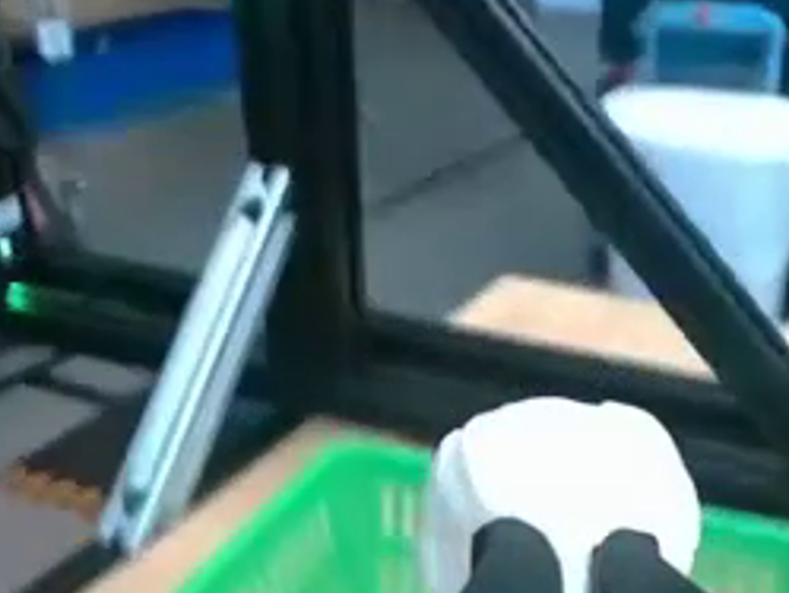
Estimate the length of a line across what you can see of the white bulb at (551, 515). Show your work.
Physical span: about 3.2 cm
Edge pixels: (424, 502), (701, 532)
Span in pixels = sqrt((701 - 424)^2 + (532 - 502)^2) = 279 px
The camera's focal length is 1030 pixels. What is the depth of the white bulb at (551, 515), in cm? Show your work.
Depth = focal length * physical span / span in pixels = 1030 * 3.2 / 279 = 11.8 cm
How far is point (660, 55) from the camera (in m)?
2.103
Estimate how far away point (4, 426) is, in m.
2.068
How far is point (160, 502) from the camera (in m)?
0.366
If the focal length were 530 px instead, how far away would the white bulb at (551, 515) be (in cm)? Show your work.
Depth = focal length * physical span / span in pixels = 530 * 3.2 / 279 = 6.1 cm
